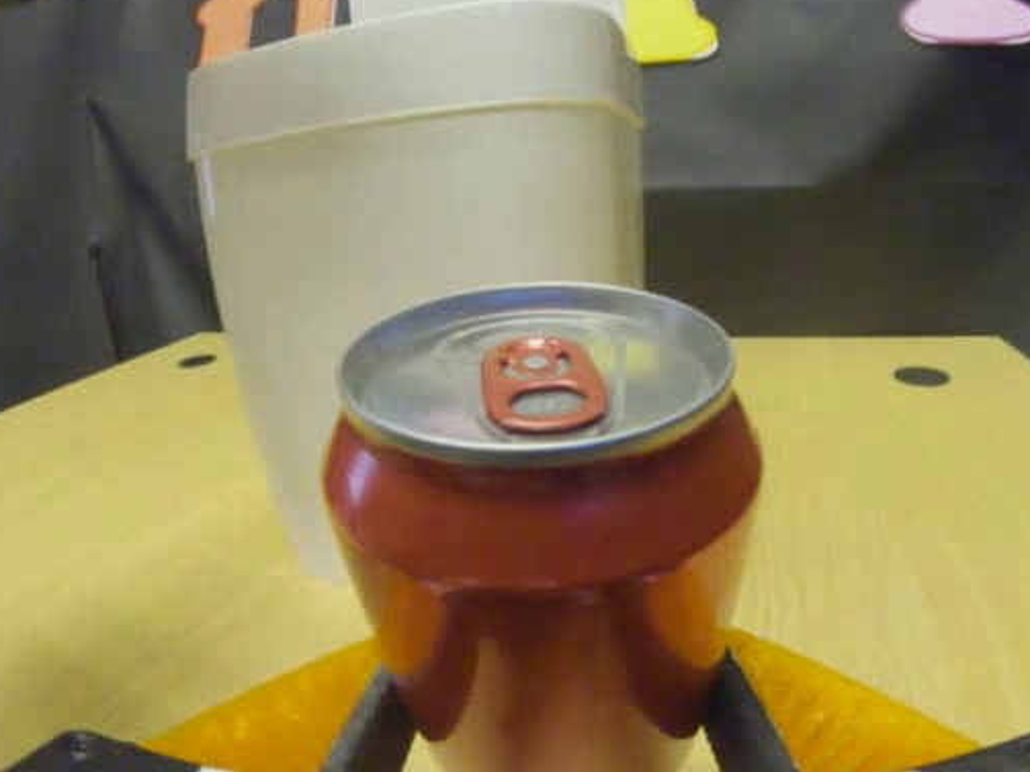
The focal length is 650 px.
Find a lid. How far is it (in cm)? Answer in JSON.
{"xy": [529, 373], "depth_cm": 8.8}
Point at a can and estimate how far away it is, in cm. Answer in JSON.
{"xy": [547, 455], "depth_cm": 7.4}
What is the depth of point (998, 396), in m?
0.48
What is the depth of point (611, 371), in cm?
9.0
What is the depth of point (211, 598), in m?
0.29
